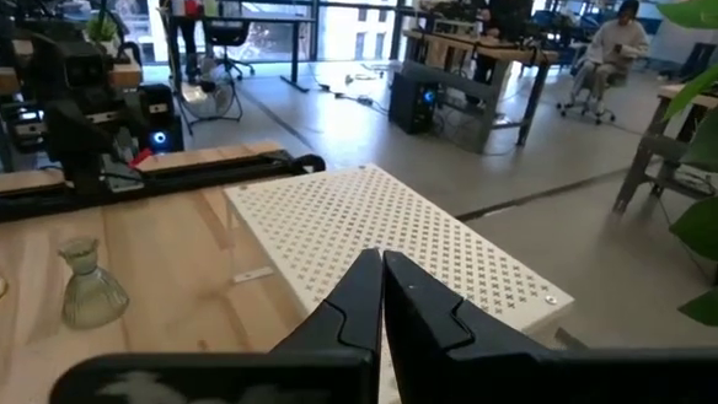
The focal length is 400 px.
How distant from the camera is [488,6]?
10.991 feet

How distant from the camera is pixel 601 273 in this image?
6.894ft

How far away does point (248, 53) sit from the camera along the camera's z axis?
189.52 inches

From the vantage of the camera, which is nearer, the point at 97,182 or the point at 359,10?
the point at 97,182

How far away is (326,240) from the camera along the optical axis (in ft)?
1.317

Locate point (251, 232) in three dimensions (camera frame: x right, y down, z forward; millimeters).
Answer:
(-110, 31, 407)

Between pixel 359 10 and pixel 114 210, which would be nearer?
pixel 114 210

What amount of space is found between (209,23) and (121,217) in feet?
12.064

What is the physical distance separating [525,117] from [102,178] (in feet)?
11.648

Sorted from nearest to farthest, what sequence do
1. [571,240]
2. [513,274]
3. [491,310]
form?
[491,310] < [513,274] < [571,240]

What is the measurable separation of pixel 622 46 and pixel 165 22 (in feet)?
15.027

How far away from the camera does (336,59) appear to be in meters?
5.315

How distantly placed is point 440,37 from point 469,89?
563 millimetres

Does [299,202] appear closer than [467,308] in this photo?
No

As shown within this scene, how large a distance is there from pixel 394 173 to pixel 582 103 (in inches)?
126.56

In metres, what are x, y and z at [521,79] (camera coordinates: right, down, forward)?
(1.586, -1.199, 3.898)

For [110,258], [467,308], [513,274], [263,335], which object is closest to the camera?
[467,308]

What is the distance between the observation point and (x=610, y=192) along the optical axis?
118.59 inches

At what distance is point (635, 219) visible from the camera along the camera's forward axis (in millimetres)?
2659

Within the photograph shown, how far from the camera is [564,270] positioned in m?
2.089

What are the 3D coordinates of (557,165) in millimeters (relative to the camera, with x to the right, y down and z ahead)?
(1674, -312, 3383)

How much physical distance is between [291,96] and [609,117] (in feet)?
12.192

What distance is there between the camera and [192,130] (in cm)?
323.1
